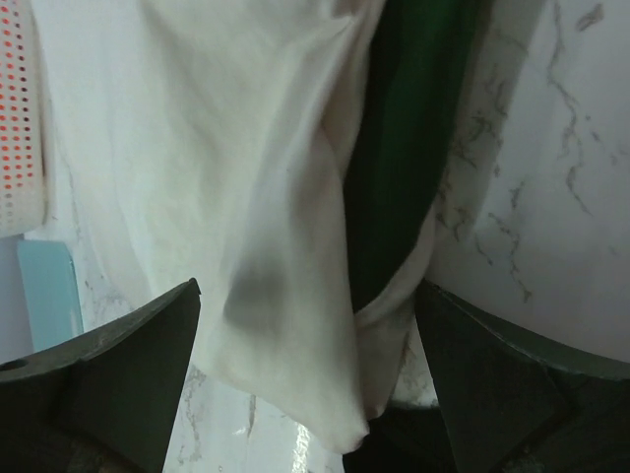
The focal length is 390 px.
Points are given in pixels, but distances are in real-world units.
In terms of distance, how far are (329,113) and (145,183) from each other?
102 millimetres

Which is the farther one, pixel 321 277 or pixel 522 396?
pixel 321 277

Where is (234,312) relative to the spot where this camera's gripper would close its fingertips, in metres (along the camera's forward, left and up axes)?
(0.003, 0.029, -0.009)

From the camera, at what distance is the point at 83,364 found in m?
0.075

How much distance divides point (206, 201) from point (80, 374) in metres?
0.097

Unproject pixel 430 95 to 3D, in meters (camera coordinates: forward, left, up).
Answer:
(0.114, -0.035, 0.042)

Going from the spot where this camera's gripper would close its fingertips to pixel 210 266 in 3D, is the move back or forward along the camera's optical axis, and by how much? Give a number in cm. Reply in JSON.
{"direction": "forward", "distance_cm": 2.0}

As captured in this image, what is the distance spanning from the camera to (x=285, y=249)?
12.6 centimetres

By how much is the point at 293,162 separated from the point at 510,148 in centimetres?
7.1

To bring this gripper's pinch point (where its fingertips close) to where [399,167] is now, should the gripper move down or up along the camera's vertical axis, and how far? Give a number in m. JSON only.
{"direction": "up", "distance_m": 0.042}

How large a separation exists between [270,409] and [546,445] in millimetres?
188

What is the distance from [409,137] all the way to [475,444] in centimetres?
8.7

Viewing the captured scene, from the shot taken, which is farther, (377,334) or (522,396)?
(377,334)

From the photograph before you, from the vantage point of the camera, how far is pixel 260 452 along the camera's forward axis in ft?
0.802

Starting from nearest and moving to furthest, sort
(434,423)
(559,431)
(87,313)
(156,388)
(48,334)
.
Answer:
(559,431) < (156,388) < (434,423) < (87,313) < (48,334)

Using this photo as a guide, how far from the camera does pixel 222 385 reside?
264mm

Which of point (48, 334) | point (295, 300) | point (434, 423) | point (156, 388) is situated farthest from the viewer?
point (48, 334)

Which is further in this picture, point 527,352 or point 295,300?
point 295,300

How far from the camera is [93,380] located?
7.7 centimetres

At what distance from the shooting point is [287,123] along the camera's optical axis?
12.0cm

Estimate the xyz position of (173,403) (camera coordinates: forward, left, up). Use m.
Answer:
(0.122, 0.044, -0.053)

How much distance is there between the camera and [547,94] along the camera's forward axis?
0.116 m

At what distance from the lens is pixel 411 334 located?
0.159 meters

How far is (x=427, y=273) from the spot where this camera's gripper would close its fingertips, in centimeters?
4.7

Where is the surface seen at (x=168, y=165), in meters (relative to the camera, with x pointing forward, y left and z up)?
(0.162, 0.061, 0.031)

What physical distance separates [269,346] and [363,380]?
38 millimetres

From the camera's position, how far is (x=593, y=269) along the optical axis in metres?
0.114
